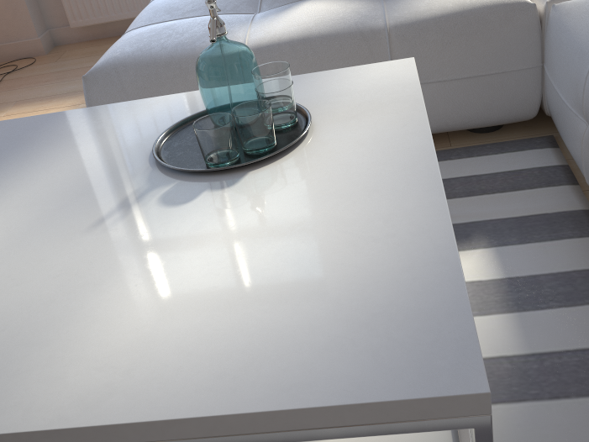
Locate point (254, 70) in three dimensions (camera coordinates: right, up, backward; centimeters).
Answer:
(-8, 30, -149)

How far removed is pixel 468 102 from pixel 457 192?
31 centimetres

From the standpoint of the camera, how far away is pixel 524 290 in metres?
1.62

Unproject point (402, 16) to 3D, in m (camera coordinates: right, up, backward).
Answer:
(0.31, 0.58, -2.13)

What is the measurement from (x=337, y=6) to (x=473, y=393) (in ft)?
5.51

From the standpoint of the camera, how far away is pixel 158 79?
2.20 meters

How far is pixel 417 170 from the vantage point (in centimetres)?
126

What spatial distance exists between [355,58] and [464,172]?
45cm

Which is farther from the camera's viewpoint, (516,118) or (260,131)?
(516,118)

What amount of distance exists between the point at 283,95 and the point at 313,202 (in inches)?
12.8

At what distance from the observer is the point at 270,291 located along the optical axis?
40.9 inches

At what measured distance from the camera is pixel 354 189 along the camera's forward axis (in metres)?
1.24

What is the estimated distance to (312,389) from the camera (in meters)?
0.86

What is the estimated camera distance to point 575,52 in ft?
5.85

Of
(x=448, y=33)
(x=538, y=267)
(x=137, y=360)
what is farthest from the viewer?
(x=448, y=33)

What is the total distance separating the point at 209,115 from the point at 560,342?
815mm

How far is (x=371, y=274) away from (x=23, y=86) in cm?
309

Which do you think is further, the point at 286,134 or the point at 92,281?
the point at 286,134

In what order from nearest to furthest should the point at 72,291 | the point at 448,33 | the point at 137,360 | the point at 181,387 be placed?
the point at 181,387 < the point at 137,360 < the point at 72,291 < the point at 448,33

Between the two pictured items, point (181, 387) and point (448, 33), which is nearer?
point (181, 387)

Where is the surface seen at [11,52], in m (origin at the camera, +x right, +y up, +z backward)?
(-1.56, 0.93, -4.11)

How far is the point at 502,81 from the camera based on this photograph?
213 cm

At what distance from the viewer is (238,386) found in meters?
0.88
